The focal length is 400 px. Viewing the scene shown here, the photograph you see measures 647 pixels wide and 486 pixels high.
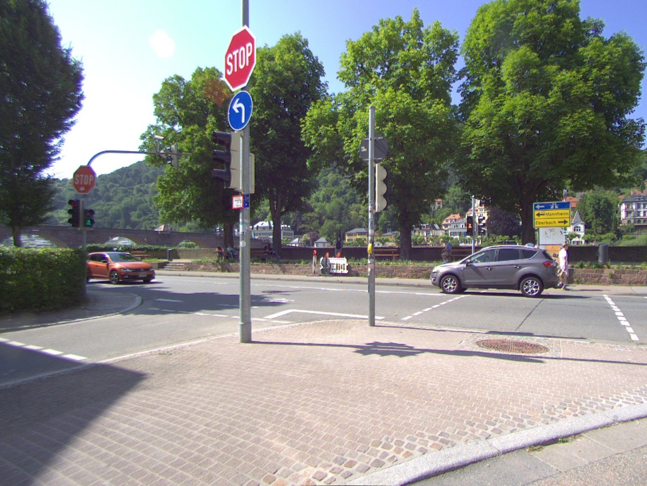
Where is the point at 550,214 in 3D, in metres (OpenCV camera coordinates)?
(10.25, -1.23, 17.36)

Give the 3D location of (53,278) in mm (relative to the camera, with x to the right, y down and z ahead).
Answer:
(-6981, 899, 10845)

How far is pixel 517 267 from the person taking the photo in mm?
12919

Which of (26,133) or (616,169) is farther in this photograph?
(616,169)

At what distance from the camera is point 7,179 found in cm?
1380

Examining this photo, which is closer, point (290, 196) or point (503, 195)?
point (503, 195)

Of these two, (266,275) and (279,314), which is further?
(266,275)

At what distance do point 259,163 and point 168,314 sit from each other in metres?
19.7

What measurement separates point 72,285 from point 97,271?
8.61 meters

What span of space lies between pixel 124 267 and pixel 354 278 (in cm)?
1078

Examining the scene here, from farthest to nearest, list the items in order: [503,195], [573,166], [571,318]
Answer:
[503,195] → [573,166] → [571,318]

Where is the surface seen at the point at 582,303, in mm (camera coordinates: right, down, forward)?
(6688, 1509, 9822)

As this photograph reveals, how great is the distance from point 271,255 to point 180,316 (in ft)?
57.3

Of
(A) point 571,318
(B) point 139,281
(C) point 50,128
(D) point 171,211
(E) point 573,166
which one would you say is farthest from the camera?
(D) point 171,211

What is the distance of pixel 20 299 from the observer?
1031 centimetres

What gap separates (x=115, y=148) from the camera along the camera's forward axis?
14262 millimetres

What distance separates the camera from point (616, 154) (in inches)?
705

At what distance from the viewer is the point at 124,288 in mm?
15374

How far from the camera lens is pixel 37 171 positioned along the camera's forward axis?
14735 mm

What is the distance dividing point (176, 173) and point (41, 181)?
16.6 meters

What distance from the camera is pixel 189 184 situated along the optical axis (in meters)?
35.3

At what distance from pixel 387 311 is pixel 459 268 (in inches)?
223

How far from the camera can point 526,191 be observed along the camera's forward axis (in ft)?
76.6
